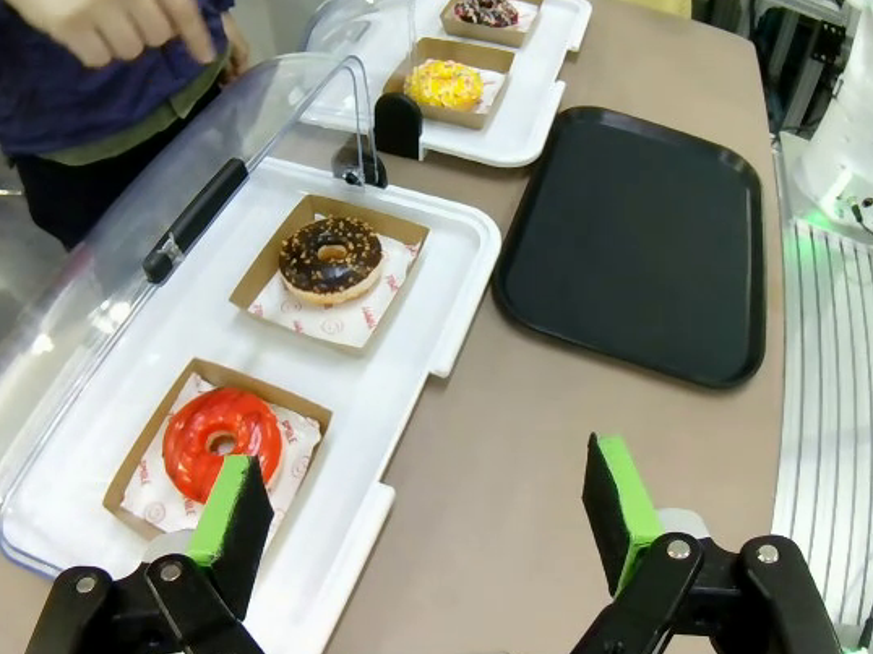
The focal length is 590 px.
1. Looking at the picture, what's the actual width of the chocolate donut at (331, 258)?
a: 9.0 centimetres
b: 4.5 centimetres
a
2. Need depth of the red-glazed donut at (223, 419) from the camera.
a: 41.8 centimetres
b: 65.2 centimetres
a
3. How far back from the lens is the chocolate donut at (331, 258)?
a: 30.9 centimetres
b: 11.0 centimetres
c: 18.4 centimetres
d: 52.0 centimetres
d
